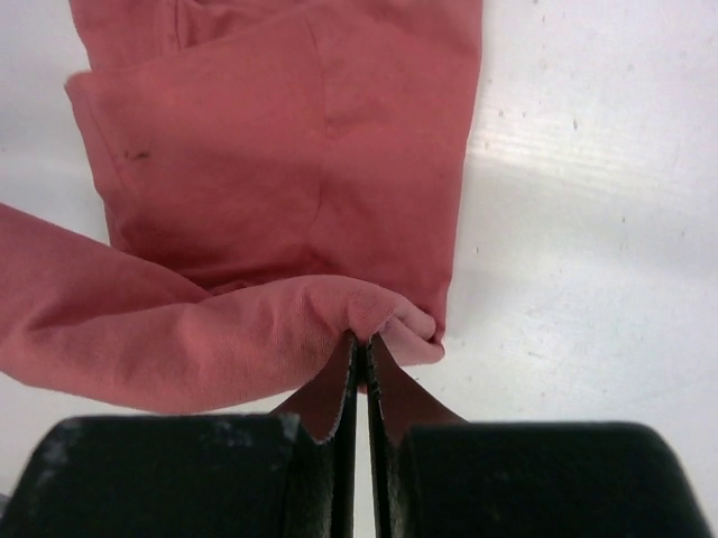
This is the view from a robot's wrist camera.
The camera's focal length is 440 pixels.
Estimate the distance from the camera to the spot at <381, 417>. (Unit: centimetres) The distance from the camera to the spot at <381, 417> comes out to 7.8 cm.
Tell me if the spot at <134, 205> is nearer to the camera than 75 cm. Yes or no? Yes
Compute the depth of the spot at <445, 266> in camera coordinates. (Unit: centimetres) From the lens, the spot at <445, 266> is about 28.4 cm away.
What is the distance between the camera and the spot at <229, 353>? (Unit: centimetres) From the viewpoint of this photo, the spot at <229, 353> is 15.6 cm away.
